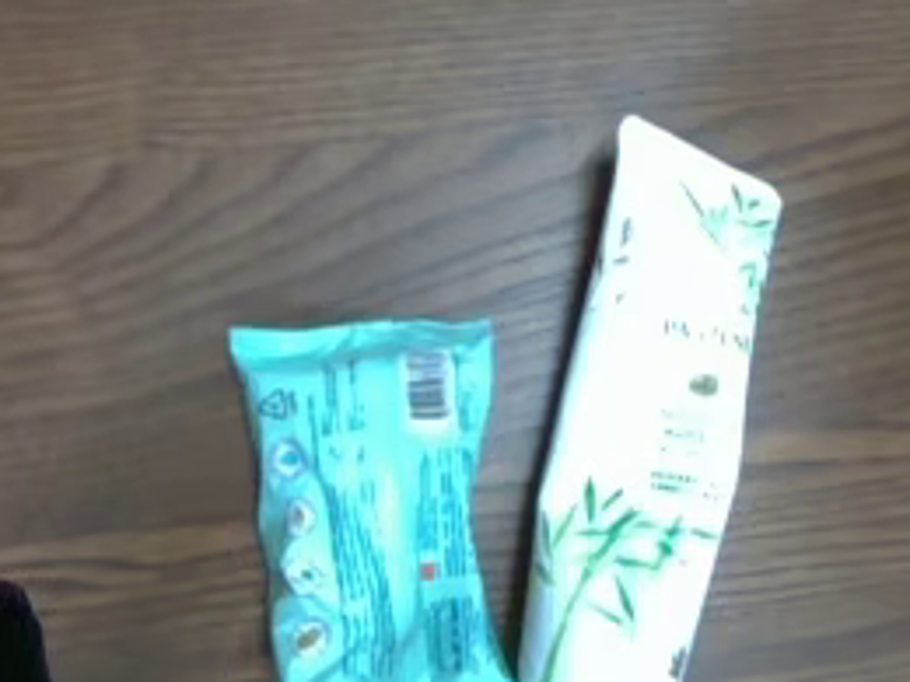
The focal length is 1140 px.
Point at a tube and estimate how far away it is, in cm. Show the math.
Pixel: (642, 459)
Edge pixels: (550, 446), (734, 487)
Size in the image = √((734 − 550)² + (487 − 446)²) = 189 px
True size ≈ 6.1 cm
Distance from the camera = focal length × true size / size in the image = 1140 × 6.1 / 189 = 36.8 cm
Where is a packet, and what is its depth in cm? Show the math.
Pixel: (362, 389)
Edge pixels: (261, 541), (471, 528)
Size in the image = √((471 − 261)² + (541 − 528)²) = 210 px
True size ≈ 6.6 cm
Distance from the camera = focal length × true size / size in the image = 1140 × 6.6 / 210 = 35.8 cm
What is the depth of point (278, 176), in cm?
39.3
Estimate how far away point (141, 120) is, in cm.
38.8
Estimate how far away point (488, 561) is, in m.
0.382
